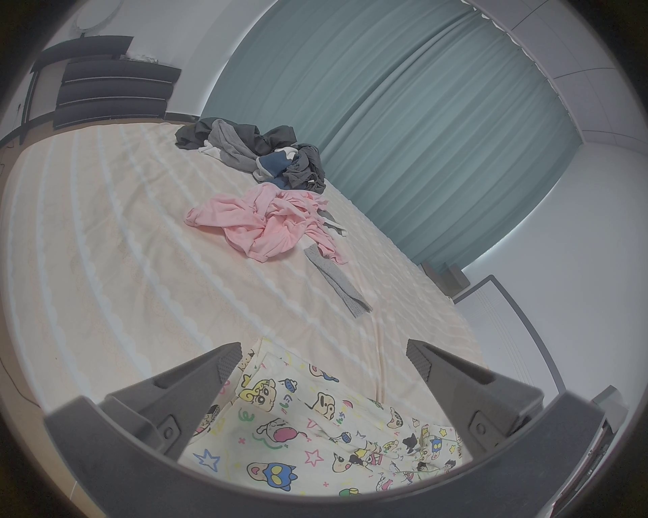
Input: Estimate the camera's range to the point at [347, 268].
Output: 538 millimeters or so.
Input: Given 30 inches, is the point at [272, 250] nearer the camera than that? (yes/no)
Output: yes
